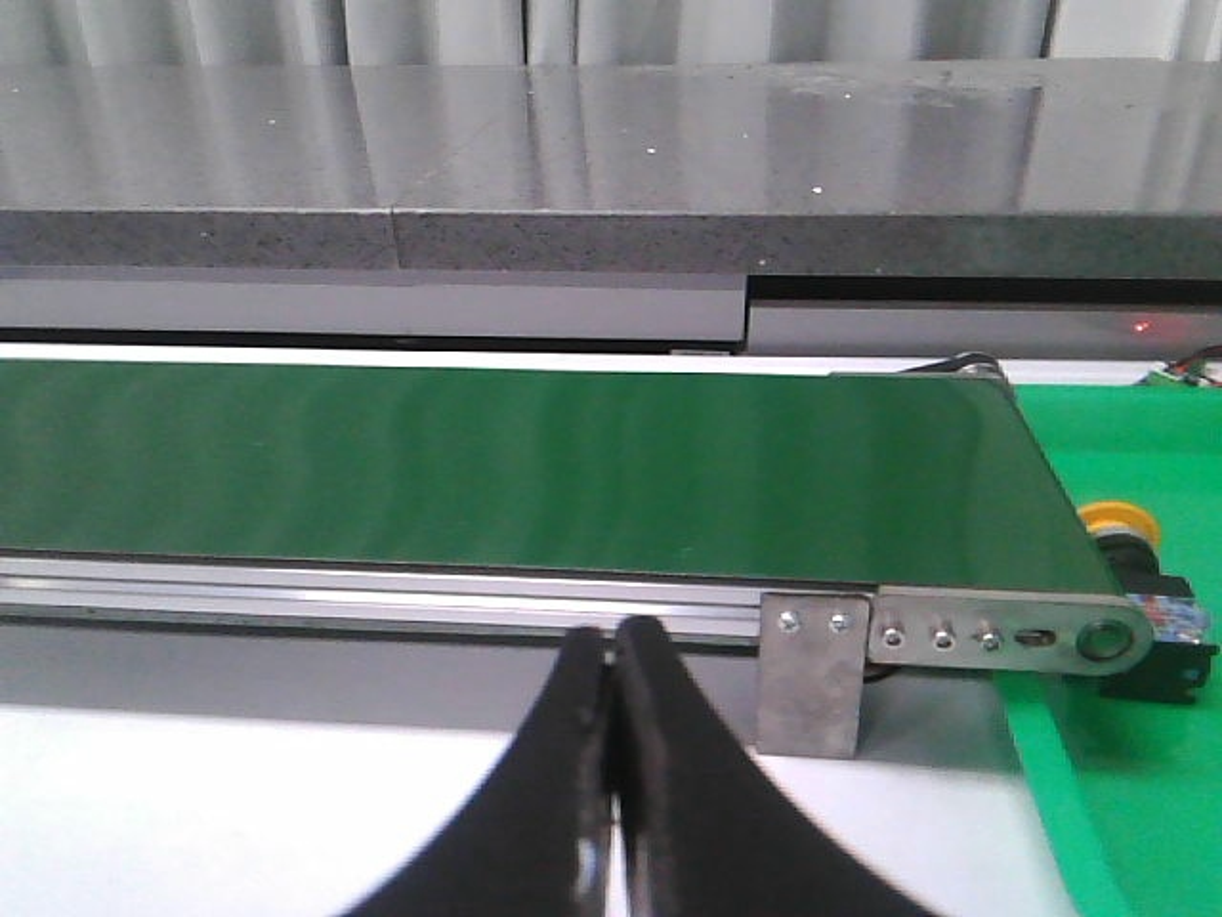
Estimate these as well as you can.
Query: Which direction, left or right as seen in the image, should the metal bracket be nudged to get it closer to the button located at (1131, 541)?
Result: right
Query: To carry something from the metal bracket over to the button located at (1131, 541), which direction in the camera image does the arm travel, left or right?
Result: right
